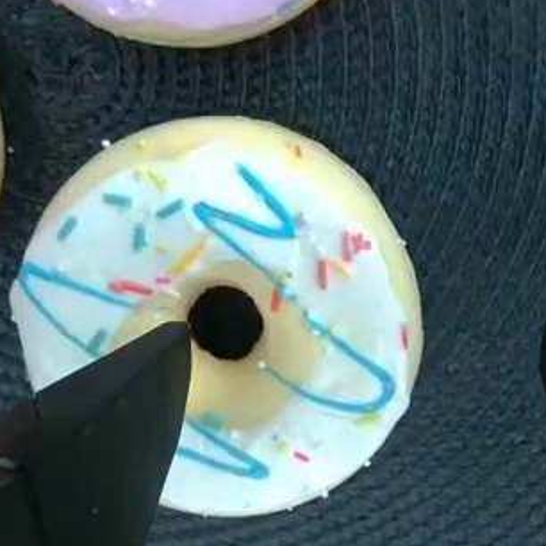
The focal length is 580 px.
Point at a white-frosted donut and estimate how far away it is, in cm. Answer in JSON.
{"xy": [215, 218], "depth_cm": 9.7}
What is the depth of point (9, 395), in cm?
14.1
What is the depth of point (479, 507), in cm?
14.1
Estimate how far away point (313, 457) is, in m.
0.104
